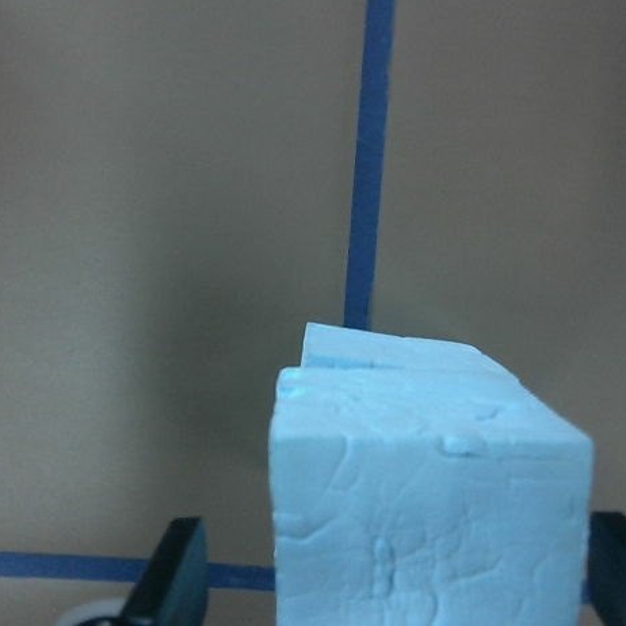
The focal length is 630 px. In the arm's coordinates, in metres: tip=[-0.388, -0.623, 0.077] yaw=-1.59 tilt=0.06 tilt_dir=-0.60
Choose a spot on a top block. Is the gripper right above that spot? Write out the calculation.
Top block: at (427, 504)
Going straight down, the gripper lands at: (392, 528)
Offset right in the image ≈ 0.003 m
Offset up in the image ≈ 0.022 m
Image right, in the arm's axes = (cos(yaw), sin(yaw)) = (cos(-1.59), sin(-1.59)) = (-0.019, -1.000)
Image up, in the arm's axes = (-sin(yaw), cos(yaw)) = (1.000, -0.019)
Move = offset right · image right + offset up · image up = 0.003 · (-0.019, -1.000) + 0.022 · (1.000, -0.019) = (0.022, -0.003) m
Goal = tip + move = (-0.388, -0.623) + (0.022, -0.003) = (-0.366, -0.626) m
Distance to move = √(0.022² + (-0.003)²) = 0.022 m
Lined up (within 0.02 m)? 0.022 ≥ 0.02, so no
